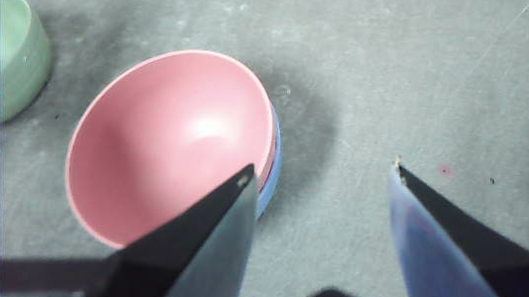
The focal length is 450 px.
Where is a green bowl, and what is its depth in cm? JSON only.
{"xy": [26, 52], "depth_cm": 39.3}
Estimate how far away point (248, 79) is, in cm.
33.4
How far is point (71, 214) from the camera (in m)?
0.385
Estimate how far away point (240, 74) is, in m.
0.338
